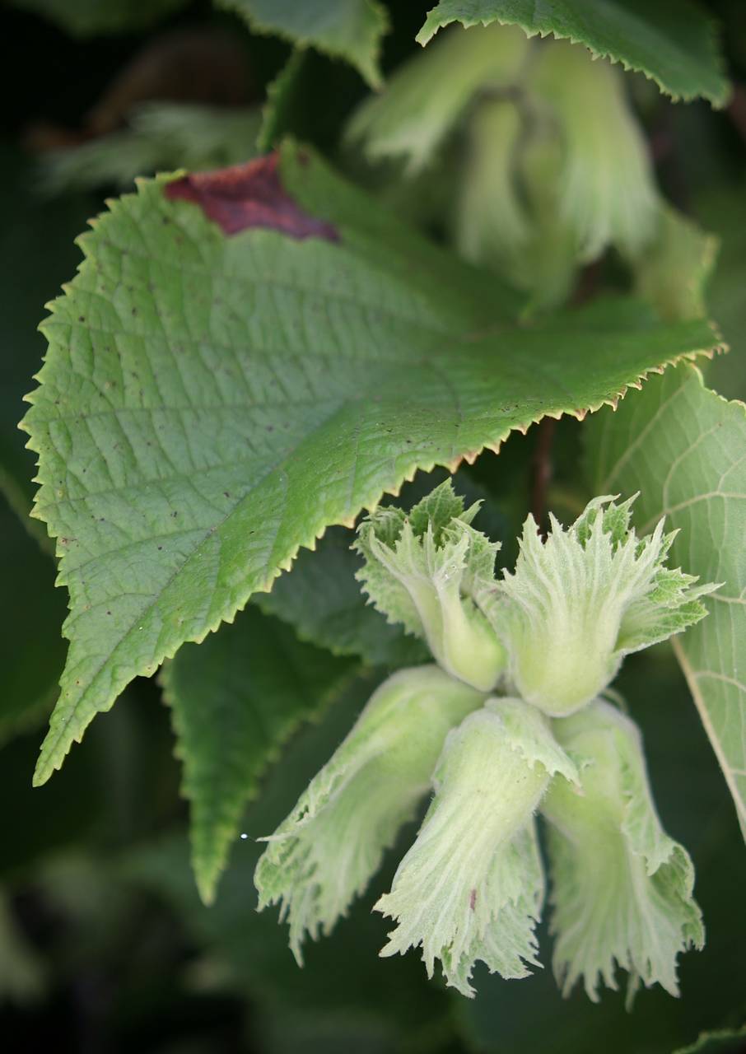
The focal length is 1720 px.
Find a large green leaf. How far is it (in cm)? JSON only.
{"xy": [272, 402], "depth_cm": 23.3}
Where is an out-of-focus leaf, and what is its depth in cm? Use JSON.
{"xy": [240, 722], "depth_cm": 27.2}
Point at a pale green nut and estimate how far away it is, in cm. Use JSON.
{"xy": [615, 863], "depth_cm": 22.3}
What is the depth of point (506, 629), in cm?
21.8
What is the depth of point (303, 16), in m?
0.264
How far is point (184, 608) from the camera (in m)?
0.208
